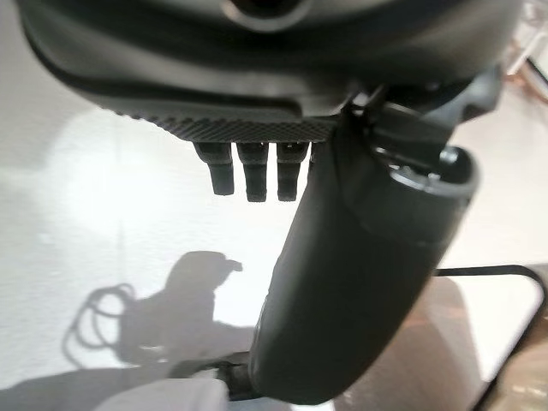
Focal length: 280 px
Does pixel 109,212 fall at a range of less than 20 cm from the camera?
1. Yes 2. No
2
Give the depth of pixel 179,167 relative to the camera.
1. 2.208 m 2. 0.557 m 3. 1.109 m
2
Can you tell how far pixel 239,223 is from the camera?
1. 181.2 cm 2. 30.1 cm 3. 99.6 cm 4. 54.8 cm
4
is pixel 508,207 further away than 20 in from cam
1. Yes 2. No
1
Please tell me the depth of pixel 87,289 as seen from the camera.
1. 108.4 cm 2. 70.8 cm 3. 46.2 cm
3
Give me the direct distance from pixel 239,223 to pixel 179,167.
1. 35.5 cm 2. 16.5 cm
2
